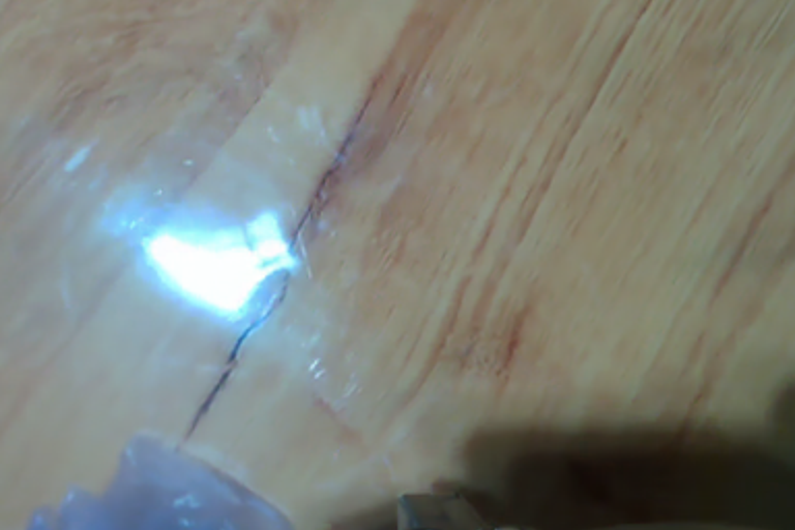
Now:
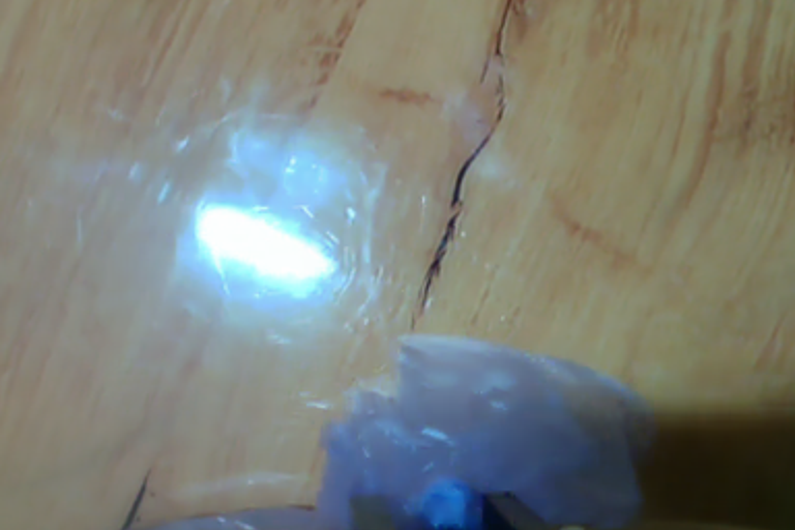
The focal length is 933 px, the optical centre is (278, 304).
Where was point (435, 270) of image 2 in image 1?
[205, 409]
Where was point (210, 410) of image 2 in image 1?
out of view
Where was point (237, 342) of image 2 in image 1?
[32, 434]
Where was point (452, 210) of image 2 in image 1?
[228, 365]
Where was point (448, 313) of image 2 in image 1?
[207, 445]
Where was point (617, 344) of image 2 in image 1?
[331, 502]
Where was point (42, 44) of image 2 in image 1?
out of view
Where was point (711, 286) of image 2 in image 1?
[412, 473]
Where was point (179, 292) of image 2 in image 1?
out of view
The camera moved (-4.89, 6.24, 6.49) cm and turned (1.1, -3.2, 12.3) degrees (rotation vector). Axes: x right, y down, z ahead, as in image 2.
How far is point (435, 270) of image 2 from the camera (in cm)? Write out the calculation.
In image 1: (205, 409)
Lens distortion: small
Without the rotation = (205, 409) rotated by (-1.1, 3.2, -12.3) degrees = (283, 434)
Parallax in y = 434 - 270 = 164 px
Pixels from centre = 434 - 304 = 130 px
Depth = (focal length × move down - pixels from centre × move ahead) / parallax = (933 × 6.24 - 130 × 6.49) / 164 = (5821.92 - 843.7) / 164 = 4978.22 / 164 = 30.4 cm
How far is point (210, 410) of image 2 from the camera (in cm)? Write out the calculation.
In image 1: out of view, so can't triangulate
Depth by eye ≈ 30.6 cm
